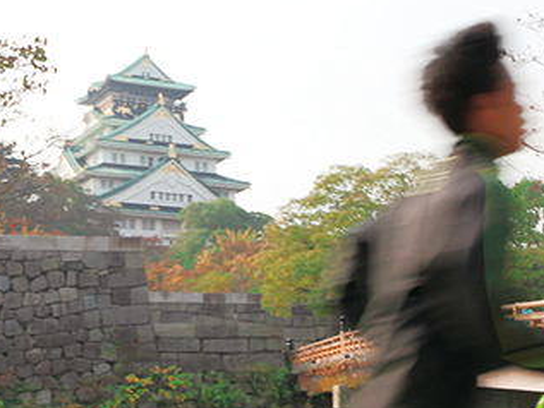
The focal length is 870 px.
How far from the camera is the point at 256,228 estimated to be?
43138 millimetres

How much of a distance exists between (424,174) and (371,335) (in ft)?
1.43

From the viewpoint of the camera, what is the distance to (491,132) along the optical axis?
6.31ft

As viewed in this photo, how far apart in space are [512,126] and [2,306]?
1743cm

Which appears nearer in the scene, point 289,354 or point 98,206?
point 289,354

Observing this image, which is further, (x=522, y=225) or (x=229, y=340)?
(x=229, y=340)

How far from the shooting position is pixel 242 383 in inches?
764

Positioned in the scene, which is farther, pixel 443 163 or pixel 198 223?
pixel 198 223

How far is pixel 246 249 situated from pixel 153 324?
1807cm

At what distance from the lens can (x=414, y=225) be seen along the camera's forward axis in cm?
175

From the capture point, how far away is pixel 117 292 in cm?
1868

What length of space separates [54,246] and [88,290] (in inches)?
48.9

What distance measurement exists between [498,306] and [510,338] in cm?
7

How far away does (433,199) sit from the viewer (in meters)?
1.77

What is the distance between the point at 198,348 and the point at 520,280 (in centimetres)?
1776

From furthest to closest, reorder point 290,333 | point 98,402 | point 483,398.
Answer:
point 290,333 > point 98,402 > point 483,398

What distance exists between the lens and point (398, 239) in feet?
5.84

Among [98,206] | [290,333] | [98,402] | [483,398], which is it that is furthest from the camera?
[98,206]

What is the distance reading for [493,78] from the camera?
1931mm

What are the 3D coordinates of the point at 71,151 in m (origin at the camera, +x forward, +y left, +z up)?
(59.93, 14.04, 3.66)

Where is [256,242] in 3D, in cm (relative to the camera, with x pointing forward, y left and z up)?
(3799, 69, -169)

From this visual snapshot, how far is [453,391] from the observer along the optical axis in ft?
5.46

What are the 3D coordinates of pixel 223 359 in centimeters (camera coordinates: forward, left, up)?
(1956, 109, -352)
